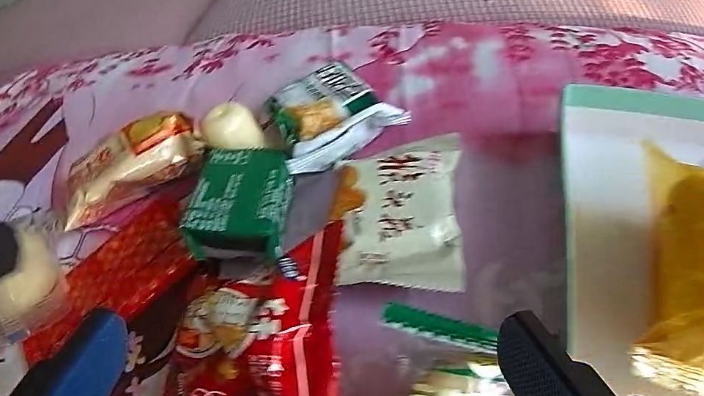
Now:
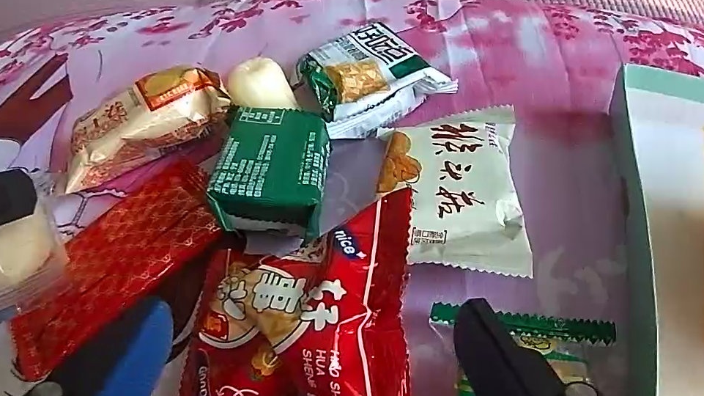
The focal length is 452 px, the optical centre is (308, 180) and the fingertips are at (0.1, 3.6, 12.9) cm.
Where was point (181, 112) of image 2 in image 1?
[162, 155]
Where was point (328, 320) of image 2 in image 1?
[270, 331]
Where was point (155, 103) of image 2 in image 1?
[139, 147]
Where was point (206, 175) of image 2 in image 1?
[182, 212]
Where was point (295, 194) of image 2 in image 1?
[252, 228]
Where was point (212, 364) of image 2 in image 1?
[188, 371]
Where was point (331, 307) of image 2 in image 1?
[273, 321]
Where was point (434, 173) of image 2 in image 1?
[378, 202]
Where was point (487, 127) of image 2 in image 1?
[431, 155]
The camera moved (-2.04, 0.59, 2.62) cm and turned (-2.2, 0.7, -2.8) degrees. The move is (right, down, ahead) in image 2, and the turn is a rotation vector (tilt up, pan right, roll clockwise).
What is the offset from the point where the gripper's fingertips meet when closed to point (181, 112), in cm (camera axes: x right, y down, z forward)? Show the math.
Match in image 1: (162, 155)
Lens distortion: small
Without the rotation = (162, 155) rotated by (2.2, -0.7, 2.8) degrees = (157, 130)
Parallax in x = 157 − 181 = -24 px
Pixels from centre = 157 − 308 = -151 px
Depth = (focal length × move right − pixels from centre × move ahead) / parallax = (452 × (-2.04) − (-151) × 2.62) / (-24) = (-922.08 − (-395.62)) / (-24) = -526.46 / (-24) = 21.9 cm
Right of the camera ≈ -6.4 cm
Down from the camera ≈ -3.4 cm
From the fingertips = (right, down, depth) − fingertips = (-6.4, -3.4, 21.9) − (0.1, 3.6, 12.9) = (-6.5, -7.0, 9.0) cm
Between the fingers? no
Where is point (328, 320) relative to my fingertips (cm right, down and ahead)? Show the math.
Match in image 1: (270, 331)
Lens distortion: small
Without the rotation = (270, 331) rotated by (2.2, -0.7, 2.8) degrees = (258, 310)
Parallax in x = 258 − 328 = -70 px
Pixels from centre = 258 − 308 = -50 px
Depth = (focal length × move right − pixels from centre × move ahead) / parallax = (452 × (-2.04) − (-50) × 2.62) / (-70) = (-922.08 − (-131)) / (-70) = -791.08 / (-70) = 11.3 cm
Right of the camera = (x − centre x) × depth / focal length = (328 − 308) × 11.3 / 452 = 0.5 cm
Down from the camera = (y − centre y) × depth / focal length = (320 − 180) × 11.3 / 452 = 3.5 cm
From the fingertips = (right, down, depth) − fingertips = (0.5, 3.5, 11.3) − (0.1, 3.6, 12.9) = (0.4, -0.1, -1.6) cm
Between the fingers? yes
